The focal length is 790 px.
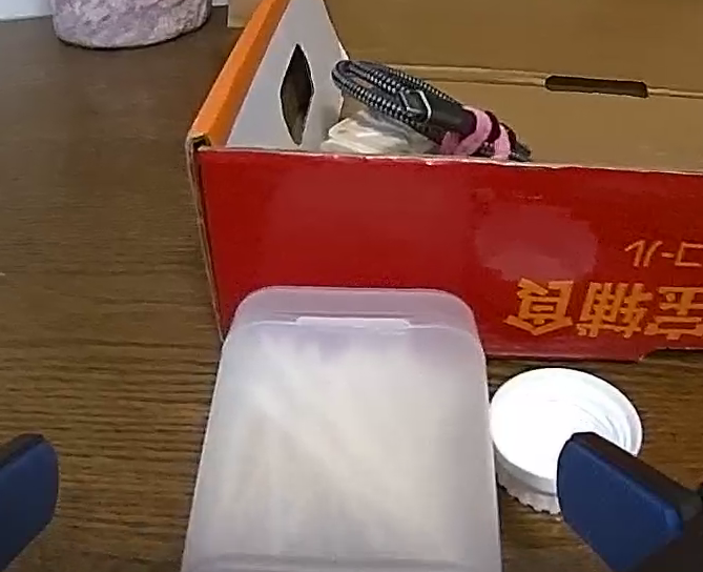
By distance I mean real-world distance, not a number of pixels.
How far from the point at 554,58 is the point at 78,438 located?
12.73 inches

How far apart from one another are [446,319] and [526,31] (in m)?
0.263

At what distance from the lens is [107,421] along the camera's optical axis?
223 millimetres

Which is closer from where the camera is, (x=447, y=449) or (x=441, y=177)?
(x=447, y=449)

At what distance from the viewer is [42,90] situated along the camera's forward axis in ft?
1.402

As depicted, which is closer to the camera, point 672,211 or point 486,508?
point 486,508

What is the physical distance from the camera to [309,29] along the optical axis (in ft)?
1.168

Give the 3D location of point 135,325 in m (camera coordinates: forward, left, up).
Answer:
(0.259, 0.073, -0.014)

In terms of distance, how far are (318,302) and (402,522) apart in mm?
68

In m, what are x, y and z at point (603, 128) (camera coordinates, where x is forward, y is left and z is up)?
(0.382, -0.130, 0.079)

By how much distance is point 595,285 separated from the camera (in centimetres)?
22.0

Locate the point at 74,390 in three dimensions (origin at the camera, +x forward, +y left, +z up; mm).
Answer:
(234, 86, -33)

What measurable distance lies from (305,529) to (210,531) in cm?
1.9

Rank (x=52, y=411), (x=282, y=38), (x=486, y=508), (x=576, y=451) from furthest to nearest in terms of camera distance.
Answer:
1. (x=282, y=38)
2. (x=52, y=411)
3. (x=486, y=508)
4. (x=576, y=451)

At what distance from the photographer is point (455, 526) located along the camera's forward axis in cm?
15.4

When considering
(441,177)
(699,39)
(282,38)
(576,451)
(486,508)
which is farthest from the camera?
(699,39)

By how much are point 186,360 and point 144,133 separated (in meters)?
0.172

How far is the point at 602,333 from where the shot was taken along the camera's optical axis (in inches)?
9.14

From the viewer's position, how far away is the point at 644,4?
38.8 centimetres

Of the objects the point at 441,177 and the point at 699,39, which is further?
the point at 699,39

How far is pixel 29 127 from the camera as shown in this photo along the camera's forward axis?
15.20 inches

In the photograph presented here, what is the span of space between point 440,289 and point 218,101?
8.6 cm

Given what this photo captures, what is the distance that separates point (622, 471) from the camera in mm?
119
